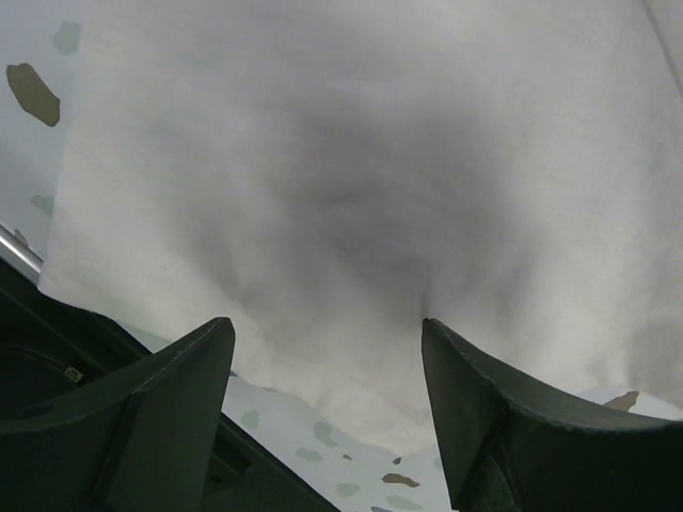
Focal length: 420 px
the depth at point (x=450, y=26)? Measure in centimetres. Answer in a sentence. The camera sees point (x=450, y=26) at a depth of 10.7 centimetres.
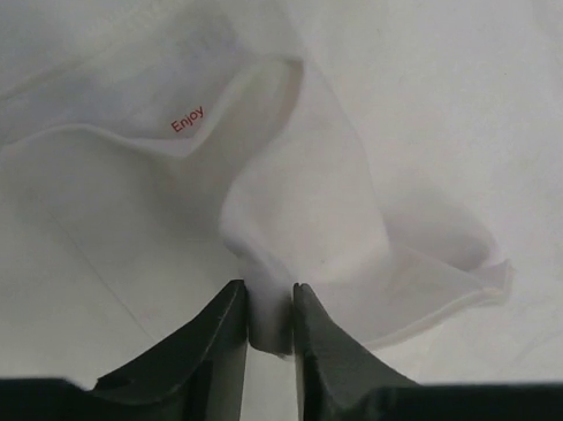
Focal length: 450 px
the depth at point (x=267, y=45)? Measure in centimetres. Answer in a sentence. The camera sees point (x=267, y=45) at a depth of 15.7 centimetres.
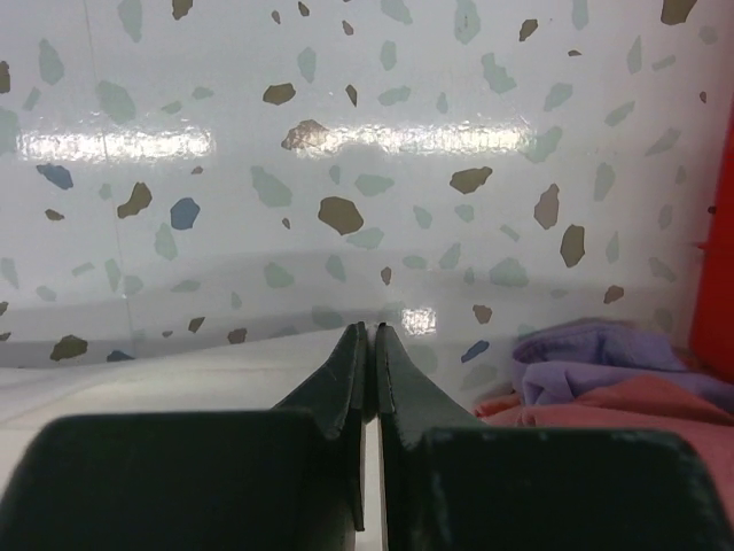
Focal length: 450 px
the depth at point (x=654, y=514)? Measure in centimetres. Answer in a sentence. The camera sees point (x=654, y=514) at a depth of 3.0 centimetres.
